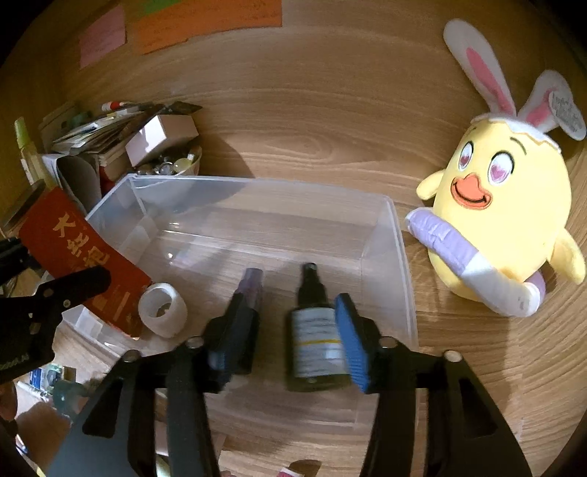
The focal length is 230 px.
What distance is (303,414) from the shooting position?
12.3 centimetres

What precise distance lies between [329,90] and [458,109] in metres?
0.152

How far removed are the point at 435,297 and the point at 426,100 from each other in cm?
20.9

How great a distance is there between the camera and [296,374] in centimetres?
11.1

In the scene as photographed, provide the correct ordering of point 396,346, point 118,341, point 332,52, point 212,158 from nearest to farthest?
point 396,346, point 118,341, point 332,52, point 212,158

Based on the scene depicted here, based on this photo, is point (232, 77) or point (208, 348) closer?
point (208, 348)

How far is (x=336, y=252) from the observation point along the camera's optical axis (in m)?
0.213

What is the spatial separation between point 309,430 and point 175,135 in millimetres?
312

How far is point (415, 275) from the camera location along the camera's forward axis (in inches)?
7.99

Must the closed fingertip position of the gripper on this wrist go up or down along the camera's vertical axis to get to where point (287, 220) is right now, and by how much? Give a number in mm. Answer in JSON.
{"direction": "up", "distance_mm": 56}

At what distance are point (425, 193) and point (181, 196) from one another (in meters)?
0.269

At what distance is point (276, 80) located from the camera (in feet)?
0.674

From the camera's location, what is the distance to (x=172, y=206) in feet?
0.682

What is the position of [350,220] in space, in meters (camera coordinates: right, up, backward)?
(0.051, 0.019, -0.184)

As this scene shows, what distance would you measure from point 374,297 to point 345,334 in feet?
0.244

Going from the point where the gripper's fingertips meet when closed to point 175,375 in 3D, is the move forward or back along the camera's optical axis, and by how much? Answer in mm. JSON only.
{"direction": "back", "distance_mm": 72}

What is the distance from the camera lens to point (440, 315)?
17.1 cm

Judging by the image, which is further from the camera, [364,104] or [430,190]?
[430,190]

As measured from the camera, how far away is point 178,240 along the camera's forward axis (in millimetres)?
231

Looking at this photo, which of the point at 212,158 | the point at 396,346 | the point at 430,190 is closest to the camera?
the point at 396,346

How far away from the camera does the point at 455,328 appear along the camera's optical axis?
0.160 metres

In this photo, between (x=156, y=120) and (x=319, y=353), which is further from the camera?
(x=156, y=120)

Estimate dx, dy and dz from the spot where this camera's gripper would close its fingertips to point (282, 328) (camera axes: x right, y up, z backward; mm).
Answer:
(-7, -30, -40)

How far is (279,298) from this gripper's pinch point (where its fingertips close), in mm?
60

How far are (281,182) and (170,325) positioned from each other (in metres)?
0.140

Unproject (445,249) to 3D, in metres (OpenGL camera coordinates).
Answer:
(0.113, -0.004, -0.137)

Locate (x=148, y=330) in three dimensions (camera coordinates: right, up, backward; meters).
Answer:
(-0.122, -0.075, -0.158)
